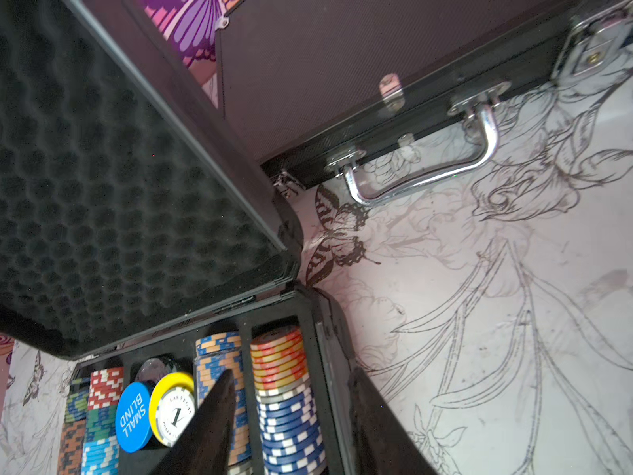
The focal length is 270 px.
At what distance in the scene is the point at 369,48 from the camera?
18.8 cm

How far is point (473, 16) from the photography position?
160mm

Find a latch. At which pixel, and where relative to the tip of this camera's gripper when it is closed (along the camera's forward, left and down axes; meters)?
(592, 54), offset (0.068, -0.162, -0.145)

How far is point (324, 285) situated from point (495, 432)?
0.134m

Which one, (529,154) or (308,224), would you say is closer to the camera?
(529,154)

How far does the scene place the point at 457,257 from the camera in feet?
0.633

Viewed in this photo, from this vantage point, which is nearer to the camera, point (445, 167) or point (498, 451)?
point (498, 451)

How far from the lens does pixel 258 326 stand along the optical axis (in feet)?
0.633

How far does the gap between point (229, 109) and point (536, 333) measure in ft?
0.912

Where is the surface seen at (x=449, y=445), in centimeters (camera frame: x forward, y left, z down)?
(17.3, -7.9, 11.8)

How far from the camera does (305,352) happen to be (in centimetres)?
17.2

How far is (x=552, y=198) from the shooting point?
17.8 cm

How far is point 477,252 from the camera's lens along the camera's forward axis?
0.619ft

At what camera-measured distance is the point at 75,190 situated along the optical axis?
152 mm

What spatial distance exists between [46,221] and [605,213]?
35.2 cm

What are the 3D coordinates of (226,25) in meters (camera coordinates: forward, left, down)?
(0.275, 0.098, -0.213)

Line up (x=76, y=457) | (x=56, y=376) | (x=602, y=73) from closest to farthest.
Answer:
(x=602, y=73) < (x=76, y=457) < (x=56, y=376)

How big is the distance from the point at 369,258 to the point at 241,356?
12.0cm
